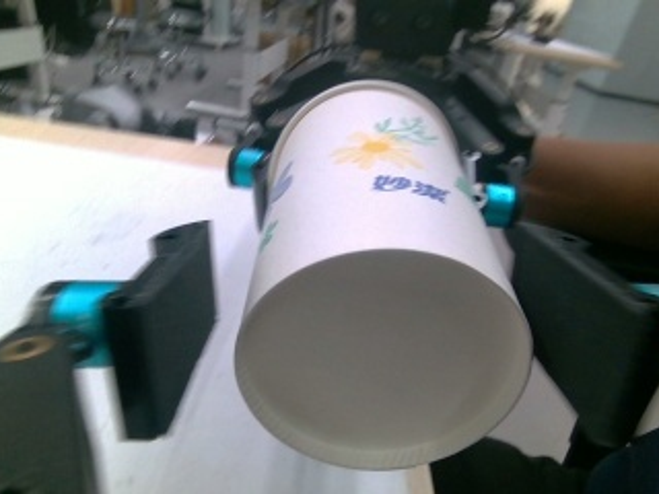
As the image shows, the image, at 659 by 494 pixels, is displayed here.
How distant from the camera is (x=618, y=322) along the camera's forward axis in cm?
7.3

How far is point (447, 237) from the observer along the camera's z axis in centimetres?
7.5

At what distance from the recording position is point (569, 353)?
0.082m

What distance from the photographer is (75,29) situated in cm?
350.2

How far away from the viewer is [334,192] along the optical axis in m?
0.088

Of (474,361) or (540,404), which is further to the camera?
(540,404)

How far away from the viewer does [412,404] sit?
83mm

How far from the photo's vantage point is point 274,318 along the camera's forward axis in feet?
0.252

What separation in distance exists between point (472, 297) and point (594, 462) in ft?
1.633

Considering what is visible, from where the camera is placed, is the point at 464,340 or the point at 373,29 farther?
the point at 373,29

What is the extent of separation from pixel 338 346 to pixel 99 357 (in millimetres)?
39

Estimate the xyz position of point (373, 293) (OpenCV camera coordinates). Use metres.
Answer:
(0.007, 0.008, 0.073)

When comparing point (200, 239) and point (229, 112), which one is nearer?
point (200, 239)

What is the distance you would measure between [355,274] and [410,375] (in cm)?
2.3

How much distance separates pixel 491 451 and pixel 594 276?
0.330 m

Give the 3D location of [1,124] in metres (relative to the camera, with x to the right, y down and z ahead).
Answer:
(-0.377, -0.141, 0.502)

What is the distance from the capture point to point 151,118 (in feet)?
6.161
